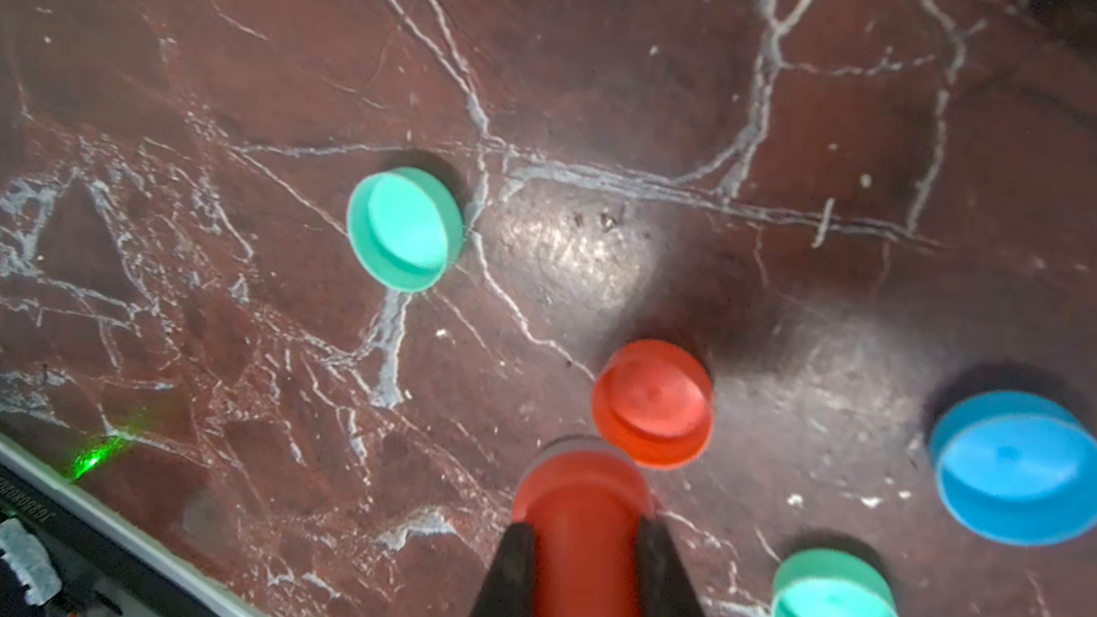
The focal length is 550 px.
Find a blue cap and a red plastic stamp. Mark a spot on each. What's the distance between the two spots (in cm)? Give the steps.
Blue cap: pixel (1023, 466), depth ≈ 10.4 cm
Red plastic stamp: pixel (585, 601), depth ≈ 7.7 cm
Offset across the image ≈ 8.4 cm
Depth offset = 10.4 - 7.7 = 2.7 cm
Straight-line distance = √(offset across the image² + depth offset²) = √(8.4² + 2.7²) = 8.8 cm
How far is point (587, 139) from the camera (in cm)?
11.2
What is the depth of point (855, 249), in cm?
10.3
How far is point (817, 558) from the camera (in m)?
0.124
